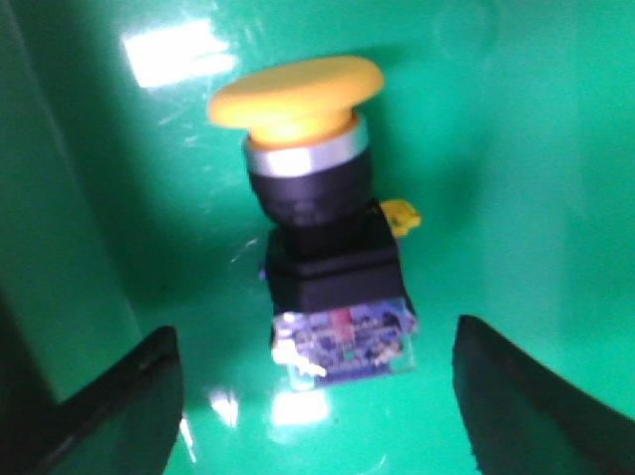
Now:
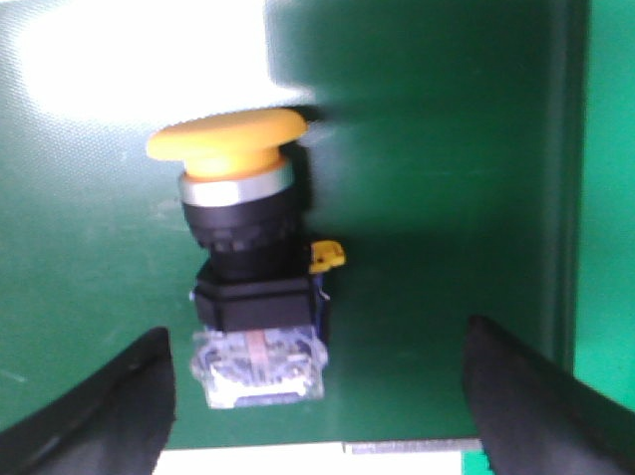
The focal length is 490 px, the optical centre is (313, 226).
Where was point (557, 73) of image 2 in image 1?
out of view
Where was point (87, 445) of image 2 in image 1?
on the gripper
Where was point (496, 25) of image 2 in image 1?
out of view
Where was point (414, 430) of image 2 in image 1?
out of view
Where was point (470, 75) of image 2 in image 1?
out of view
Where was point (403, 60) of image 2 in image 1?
out of view
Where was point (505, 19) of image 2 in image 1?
out of view
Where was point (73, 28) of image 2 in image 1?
out of view
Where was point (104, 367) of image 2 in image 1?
on the gripper
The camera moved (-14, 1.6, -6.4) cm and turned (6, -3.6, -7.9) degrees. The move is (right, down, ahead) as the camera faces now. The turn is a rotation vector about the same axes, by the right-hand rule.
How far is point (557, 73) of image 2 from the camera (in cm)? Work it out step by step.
Same point in image 1: out of view, so can't triangulate
Depth ≈ 13.2 cm
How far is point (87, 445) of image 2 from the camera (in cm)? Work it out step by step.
Same point in image 1: it moves with the camera, so can't triangulate
Depth ≈ 7.5 cm
